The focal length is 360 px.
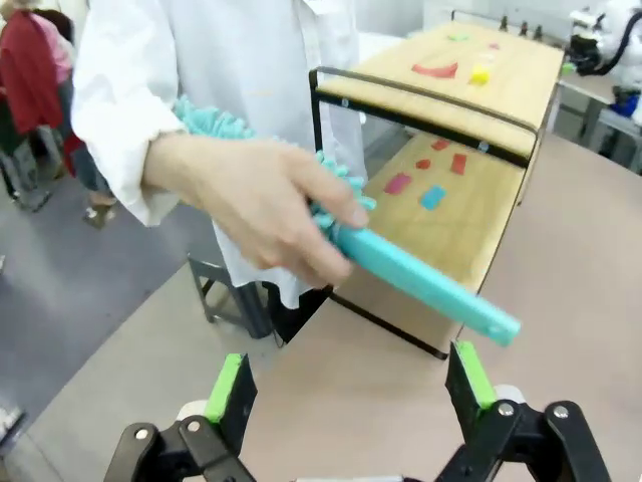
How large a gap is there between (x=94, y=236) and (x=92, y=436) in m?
1.251

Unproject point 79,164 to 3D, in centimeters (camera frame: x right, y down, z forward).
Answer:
(-150.8, -50.9, 185.0)

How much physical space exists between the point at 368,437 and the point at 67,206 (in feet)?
9.034

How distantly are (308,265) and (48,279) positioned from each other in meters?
2.324

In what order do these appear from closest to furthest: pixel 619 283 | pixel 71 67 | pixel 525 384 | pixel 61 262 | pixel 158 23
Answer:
1. pixel 158 23
2. pixel 525 384
3. pixel 619 283
4. pixel 71 67
5. pixel 61 262

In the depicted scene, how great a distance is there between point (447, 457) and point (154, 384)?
1.411 m

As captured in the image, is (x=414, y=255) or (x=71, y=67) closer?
(x=414, y=255)

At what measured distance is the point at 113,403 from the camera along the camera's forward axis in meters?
1.357

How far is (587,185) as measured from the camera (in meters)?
0.724

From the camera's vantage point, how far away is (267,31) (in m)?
0.460

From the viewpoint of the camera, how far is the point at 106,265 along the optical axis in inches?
72.57

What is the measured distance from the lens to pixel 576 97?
2.340 metres

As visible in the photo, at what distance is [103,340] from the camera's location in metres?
1.545

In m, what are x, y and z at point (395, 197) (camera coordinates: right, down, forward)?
(0.095, -0.066, 0.477)

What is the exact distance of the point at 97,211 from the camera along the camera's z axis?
215.2cm

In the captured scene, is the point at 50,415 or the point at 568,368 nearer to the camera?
the point at 568,368

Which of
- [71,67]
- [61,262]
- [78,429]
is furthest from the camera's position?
[61,262]

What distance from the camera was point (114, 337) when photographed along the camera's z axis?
1.571m

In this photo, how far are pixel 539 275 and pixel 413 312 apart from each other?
0.248 m

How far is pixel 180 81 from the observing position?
0.456 metres

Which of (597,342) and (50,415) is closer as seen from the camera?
(597,342)

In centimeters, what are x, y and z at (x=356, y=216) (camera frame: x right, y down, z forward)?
(2.1, -2.0, 24.3)

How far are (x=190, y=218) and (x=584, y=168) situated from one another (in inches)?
75.58
